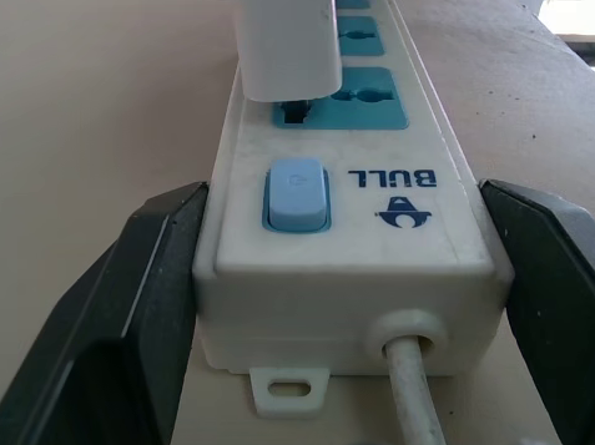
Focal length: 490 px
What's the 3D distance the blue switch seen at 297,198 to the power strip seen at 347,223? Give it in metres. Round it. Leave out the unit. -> 0.01
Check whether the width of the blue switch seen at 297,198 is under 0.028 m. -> Yes
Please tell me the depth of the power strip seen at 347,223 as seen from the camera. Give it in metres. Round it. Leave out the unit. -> 0.09
